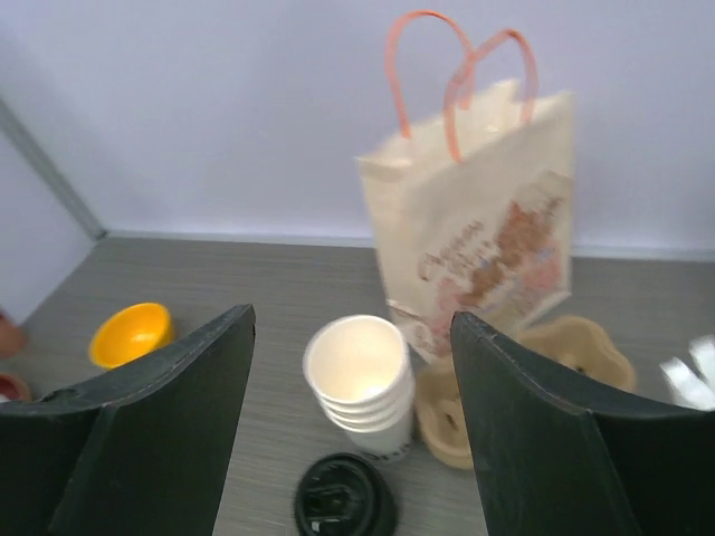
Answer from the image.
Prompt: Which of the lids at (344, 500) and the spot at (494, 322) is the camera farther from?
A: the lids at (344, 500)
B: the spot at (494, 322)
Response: B

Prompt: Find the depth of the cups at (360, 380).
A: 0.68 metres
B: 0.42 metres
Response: B

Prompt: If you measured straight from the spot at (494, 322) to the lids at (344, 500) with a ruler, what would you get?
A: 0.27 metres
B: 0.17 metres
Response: A

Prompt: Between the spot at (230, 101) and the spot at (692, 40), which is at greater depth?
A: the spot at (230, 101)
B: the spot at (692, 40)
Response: A

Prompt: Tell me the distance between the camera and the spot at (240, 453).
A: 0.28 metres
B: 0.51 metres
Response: B

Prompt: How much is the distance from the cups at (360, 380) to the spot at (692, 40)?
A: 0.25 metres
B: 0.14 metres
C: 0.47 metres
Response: C

